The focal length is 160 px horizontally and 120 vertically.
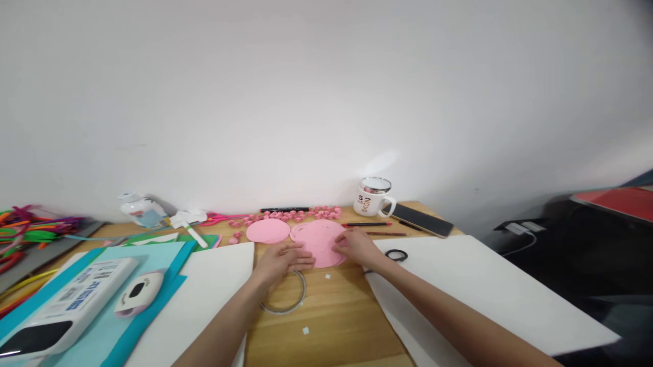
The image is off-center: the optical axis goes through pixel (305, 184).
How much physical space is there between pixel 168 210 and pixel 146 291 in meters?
0.258

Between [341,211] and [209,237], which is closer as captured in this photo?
[209,237]

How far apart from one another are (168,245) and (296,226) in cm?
29.3

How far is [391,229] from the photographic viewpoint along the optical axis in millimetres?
420

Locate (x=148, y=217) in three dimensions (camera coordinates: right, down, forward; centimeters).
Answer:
(-37.5, 10.5, 38.8)

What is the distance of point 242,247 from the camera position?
365 millimetres

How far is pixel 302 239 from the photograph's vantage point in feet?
1.283

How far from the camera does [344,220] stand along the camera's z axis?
17.86 inches

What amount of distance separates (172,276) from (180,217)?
19.2 centimetres

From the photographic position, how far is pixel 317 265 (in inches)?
13.05

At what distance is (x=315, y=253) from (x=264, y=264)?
132mm

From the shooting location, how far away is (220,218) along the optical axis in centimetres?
46.0

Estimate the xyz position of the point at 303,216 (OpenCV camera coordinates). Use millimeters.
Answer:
(-5, 119, 465)

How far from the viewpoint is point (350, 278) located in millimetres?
307

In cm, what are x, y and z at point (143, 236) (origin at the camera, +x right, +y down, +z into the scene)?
(-39.5, 16.9, 39.7)

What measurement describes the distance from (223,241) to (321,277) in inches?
9.83

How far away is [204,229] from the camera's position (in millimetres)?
431

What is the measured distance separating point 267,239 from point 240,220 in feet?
0.370

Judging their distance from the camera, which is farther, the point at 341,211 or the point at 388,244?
the point at 341,211

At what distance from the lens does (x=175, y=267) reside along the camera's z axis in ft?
1.036
